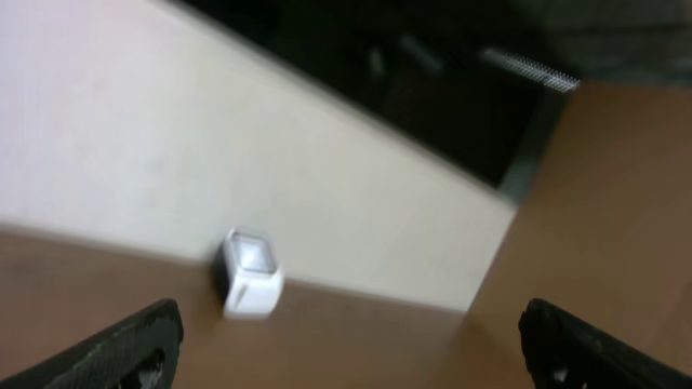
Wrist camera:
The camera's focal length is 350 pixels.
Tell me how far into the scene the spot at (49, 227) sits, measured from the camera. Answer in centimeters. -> 50.7 centimetres
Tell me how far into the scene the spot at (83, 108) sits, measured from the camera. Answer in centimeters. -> 47.8 centimetres
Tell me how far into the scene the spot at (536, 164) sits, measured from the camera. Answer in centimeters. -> 106.0 centimetres
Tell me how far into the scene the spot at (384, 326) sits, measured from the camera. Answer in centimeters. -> 72.9 centimetres
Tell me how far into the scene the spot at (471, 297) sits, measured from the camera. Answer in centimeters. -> 112.0 centimetres
